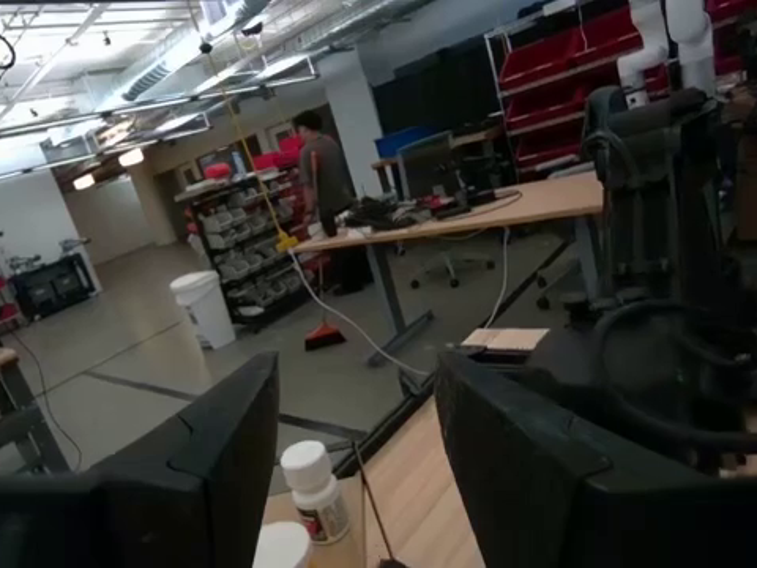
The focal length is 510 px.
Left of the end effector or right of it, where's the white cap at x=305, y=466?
left
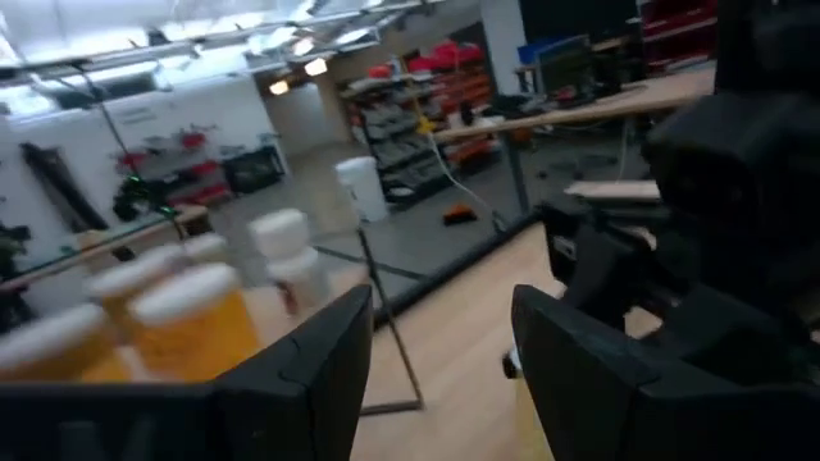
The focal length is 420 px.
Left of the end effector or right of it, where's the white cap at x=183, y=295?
left
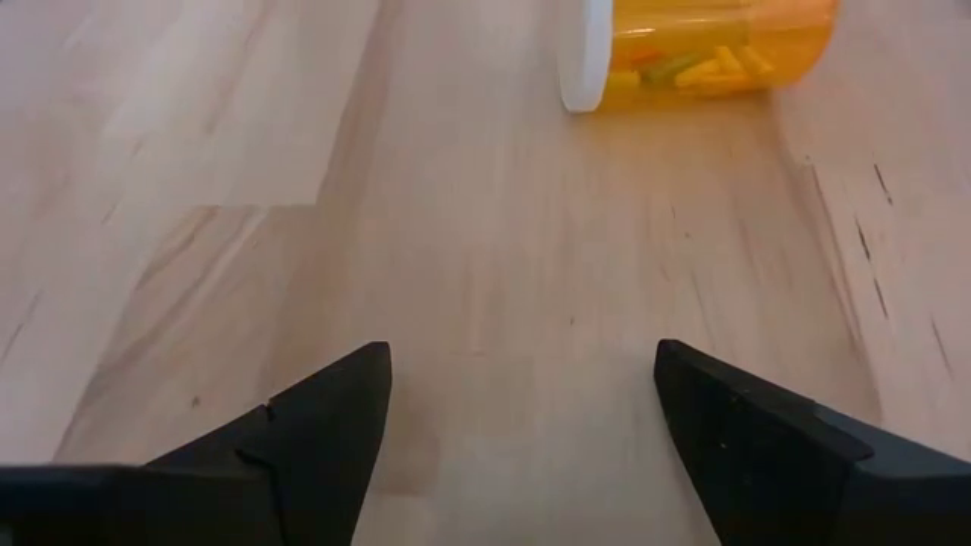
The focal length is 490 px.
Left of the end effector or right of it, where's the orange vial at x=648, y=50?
right
